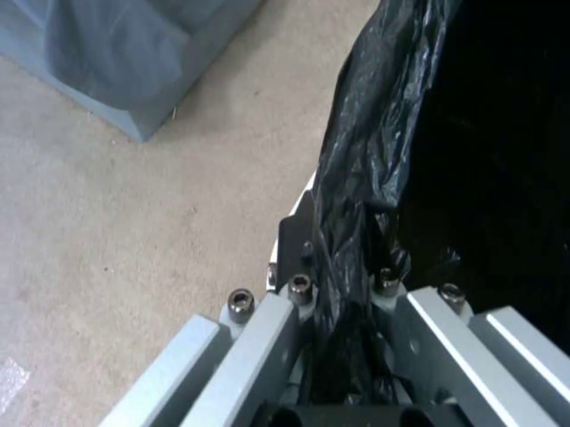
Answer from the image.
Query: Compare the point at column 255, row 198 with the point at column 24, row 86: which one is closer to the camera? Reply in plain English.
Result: Of the point at column 255, row 198 and the point at column 24, row 86, the shallower in depth is the point at column 255, row 198.
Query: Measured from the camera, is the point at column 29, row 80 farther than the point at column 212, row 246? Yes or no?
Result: yes
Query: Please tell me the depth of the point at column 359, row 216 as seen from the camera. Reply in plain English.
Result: From the lens, the point at column 359, row 216 is about 102 millimetres away.
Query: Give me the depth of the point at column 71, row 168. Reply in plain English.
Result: The photo places the point at column 71, row 168 at a depth of 566 millimetres.
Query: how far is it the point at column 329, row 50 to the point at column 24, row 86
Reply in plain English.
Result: From the point at column 329, row 50 to the point at column 24, row 86 it is 707 millimetres.
